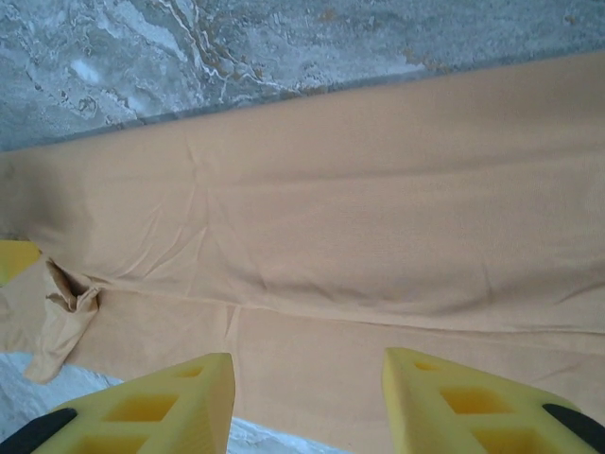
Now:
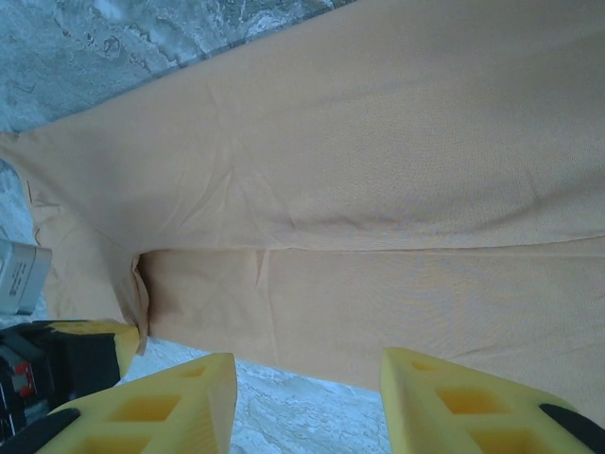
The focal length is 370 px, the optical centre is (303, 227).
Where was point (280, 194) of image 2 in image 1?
[254, 257]
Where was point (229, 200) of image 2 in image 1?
[202, 256]
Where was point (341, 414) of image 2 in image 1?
out of view
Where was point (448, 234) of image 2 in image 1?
[411, 313]
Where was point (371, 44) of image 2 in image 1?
[348, 134]
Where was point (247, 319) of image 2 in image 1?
hidden
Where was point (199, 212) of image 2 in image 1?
[171, 263]
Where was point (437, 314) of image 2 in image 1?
hidden
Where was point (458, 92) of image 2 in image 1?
[425, 189]
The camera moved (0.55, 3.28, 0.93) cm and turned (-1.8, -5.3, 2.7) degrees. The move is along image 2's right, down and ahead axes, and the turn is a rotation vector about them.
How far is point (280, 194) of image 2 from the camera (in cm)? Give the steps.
In image 1: (254, 257)
Lens distortion: small
Corrected for the turn = (254, 257) rotated by (1.8, 5.3, -2.7) degrees = (290, 247)
Parallax in y = 247 - 194 = 53 px
Pixels from centre = 247 - 227 = 20 px
Depth = (focal length * move down - pixels from centre * move ahead) / parallax = (370 * 3.28 - 20 * 0.93) / 53 = (1213.6 - 18.6) / 53 = 1195 / 53 = 22.5 cm
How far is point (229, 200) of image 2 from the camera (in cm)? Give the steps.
In image 1: (202, 256)
Lens distortion: small
Corrected for the turn = (202, 256) rotated by (1.8, 5.3, -2.7) degrees = (239, 248)
Parallax in y = 248 - 200 = 48 px
Pixels from centre = 248 - 227 = 21 px
Depth = (focal length * move down - pixels from centre * move ahead) / parallax = (370 * 3.28 - 21 * 0.93) / 48 = (1213.6 - 19.53) / 48 = 1194.07 / 48 = 24.9 cm
